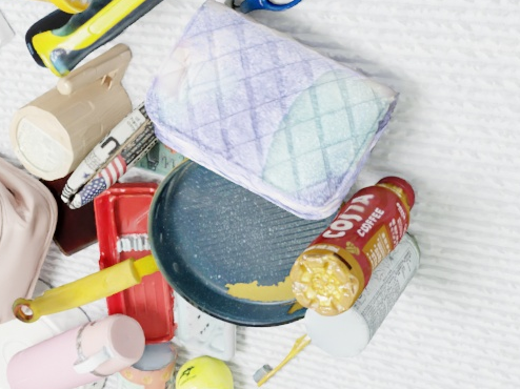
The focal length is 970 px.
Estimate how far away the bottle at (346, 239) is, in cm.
81.9
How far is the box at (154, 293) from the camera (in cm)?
104.1
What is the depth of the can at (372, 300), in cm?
85.9
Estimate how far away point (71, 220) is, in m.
1.07
